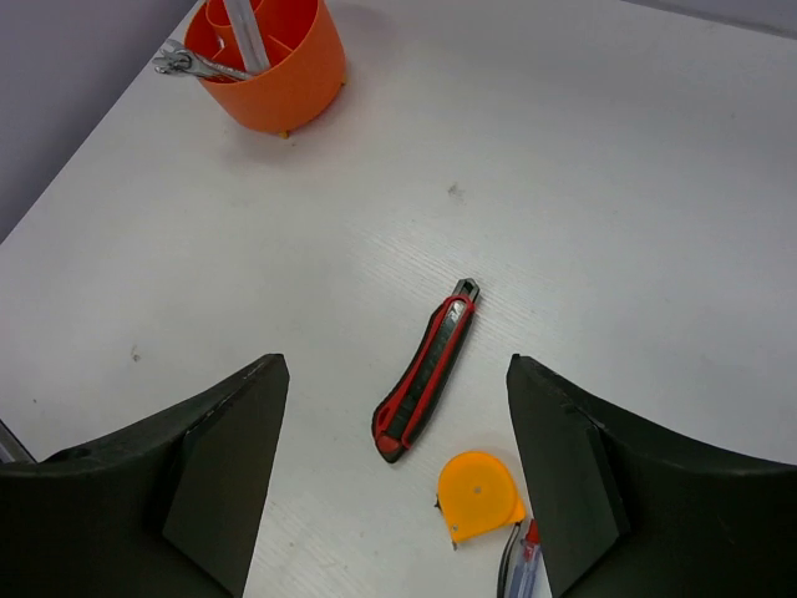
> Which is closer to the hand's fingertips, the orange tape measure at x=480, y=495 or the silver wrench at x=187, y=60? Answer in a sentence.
The orange tape measure, it's closer.
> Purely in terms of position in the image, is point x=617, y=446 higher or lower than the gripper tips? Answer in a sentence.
In the image, point x=617, y=446 appears lower than the gripper tips.
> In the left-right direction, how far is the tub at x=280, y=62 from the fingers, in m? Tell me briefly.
Maybe 0.11 m left.
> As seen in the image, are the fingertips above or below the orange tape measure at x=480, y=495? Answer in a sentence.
The fingertips appear above the orange tape measure at x=480, y=495 in the image.
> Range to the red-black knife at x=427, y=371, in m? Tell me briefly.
Maybe 0.39 m.
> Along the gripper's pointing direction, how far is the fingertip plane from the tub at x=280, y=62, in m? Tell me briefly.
Roughly 0.37 m.
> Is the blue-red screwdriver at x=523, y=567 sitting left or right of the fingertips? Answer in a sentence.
For the blue-red screwdriver at x=523, y=567, it's right.
